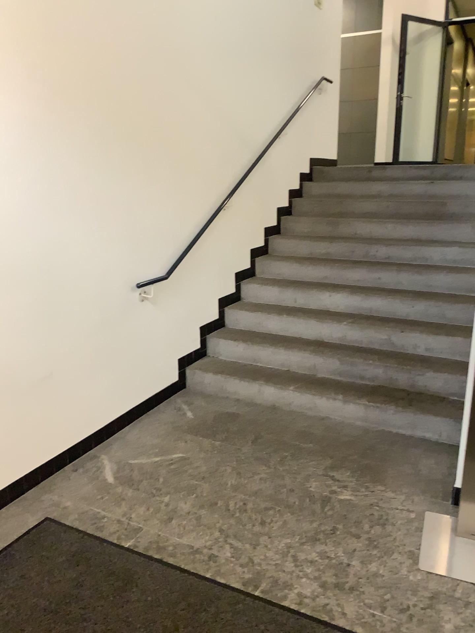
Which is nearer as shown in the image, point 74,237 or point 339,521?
point 339,521

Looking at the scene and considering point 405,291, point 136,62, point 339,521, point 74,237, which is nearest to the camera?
point 339,521

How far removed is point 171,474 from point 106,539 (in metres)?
0.55

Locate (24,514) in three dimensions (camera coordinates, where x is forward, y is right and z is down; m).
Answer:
(2.43, -0.97, 0.94)

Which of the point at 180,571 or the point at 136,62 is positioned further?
the point at 136,62

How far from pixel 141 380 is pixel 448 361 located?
2.02 m

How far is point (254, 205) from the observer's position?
4734mm

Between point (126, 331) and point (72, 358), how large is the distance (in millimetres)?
469

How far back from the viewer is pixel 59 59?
2520 mm

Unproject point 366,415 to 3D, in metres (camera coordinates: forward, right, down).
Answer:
(3.29, 0.81, 0.66)

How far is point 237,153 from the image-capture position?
14.1 feet

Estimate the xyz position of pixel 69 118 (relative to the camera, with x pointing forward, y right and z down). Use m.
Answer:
(2.62, -0.83, -0.95)

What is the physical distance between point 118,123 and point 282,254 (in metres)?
2.14

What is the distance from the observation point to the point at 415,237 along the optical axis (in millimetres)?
4594

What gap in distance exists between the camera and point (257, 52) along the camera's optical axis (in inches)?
176

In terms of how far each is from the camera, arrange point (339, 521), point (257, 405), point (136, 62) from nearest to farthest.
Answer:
point (339, 521) → point (136, 62) → point (257, 405)

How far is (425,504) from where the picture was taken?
248 cm

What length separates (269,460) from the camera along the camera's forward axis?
2.90 m

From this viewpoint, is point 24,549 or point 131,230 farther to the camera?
point 131,230

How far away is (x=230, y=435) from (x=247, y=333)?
1068 millimetres

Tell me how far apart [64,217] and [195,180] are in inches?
51.3

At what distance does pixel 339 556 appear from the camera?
2.15 m

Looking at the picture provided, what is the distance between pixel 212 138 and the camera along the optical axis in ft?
12.8
